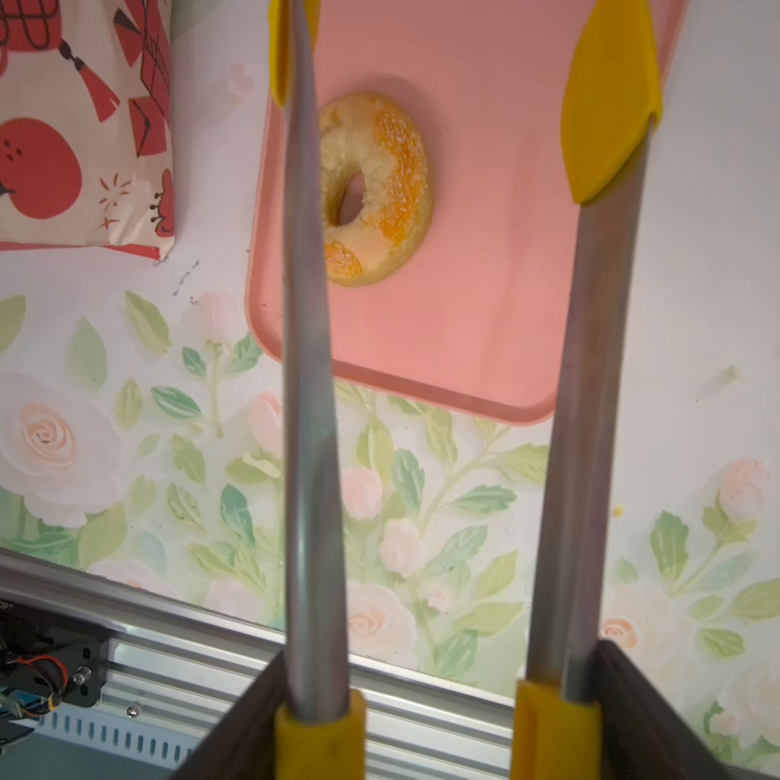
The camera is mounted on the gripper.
(1) Determine if the end effector, advanced 40 cm along its pointing direction, would still be short of the pink tray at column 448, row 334. Answer yes or no.
Solution: no
(2) Is the pink tray left or right of the gripper, and by how much?
Solution: Probably 0.2 cm to the left.
